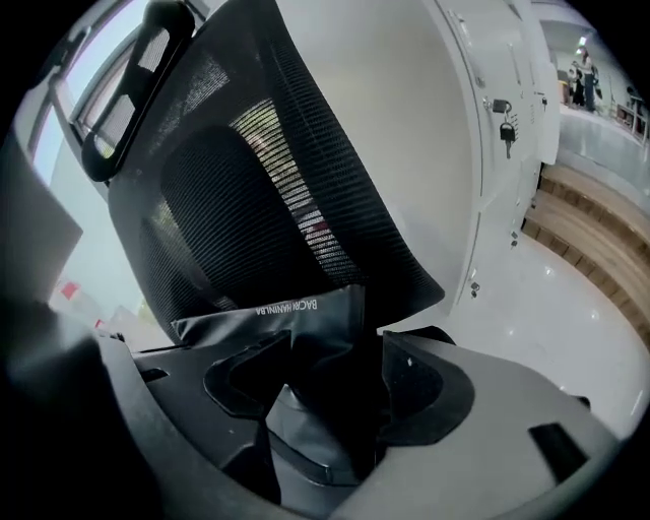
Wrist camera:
**which of the spot at pixel <435, 248> and the spot at pixel <385, 171> does the camera see from farther away**
The spot at pixel <435, 248>

**I wonder if the spot at pixel <359, 218> is further away from the camera than the spot at pixel <440, 196>.**
No

**What depth does the camera see the spot at pixel <461, 233> at?**
Around 24.4 cm

**Distance from the spot at pixel <385, 171> to the spot at pixel <461, 233>?**
Around 19.1 cm

**Next, the distance between the spot at pixel <435, 248> and the spot at pixel <449, 203>.**
Around 10.7 cm

**Compute the depth of the spot at pixel <466, 233> in camera coordinates.**
Around 23.7 cm

**Guess how far the spot at pixel <449, 203> is from the lens.**
Around 22.0 cm

